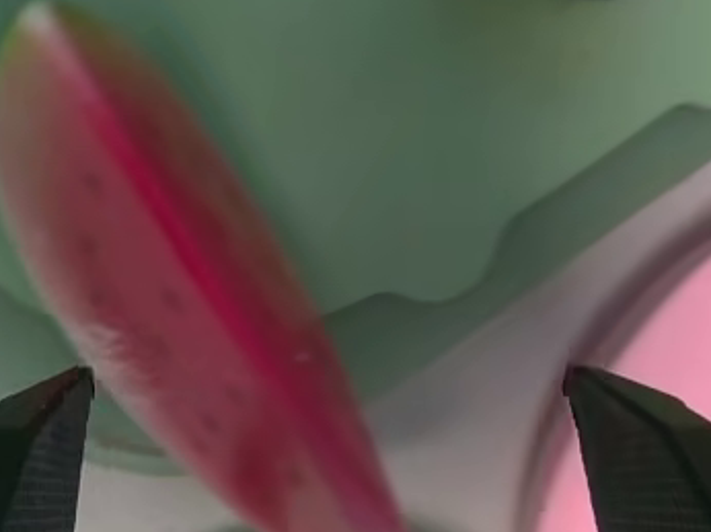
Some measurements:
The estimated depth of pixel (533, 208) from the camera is 22.0cm.
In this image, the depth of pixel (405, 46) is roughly 19.5cm.
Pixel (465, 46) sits 20.1cm from the camera.
